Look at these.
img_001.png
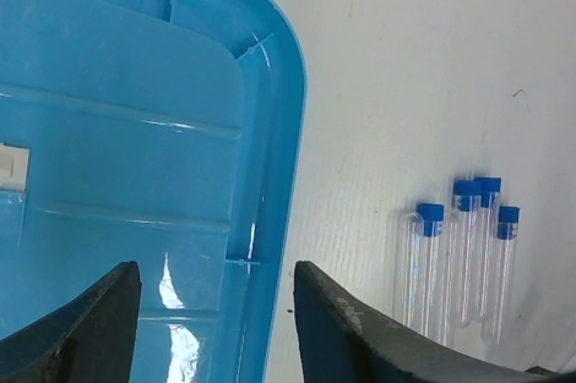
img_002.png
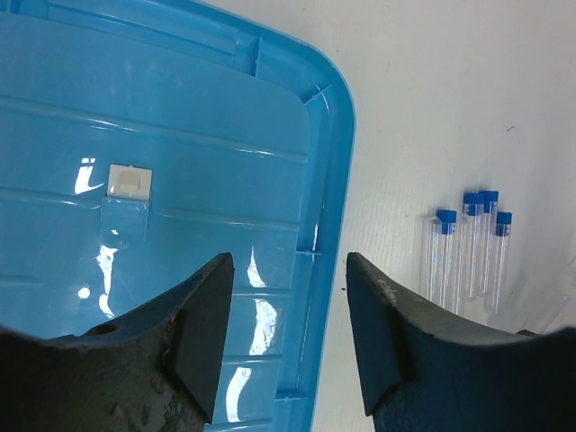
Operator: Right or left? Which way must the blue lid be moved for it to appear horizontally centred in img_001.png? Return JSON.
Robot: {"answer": "left"}
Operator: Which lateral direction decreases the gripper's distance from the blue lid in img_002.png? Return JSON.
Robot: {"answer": "right"}
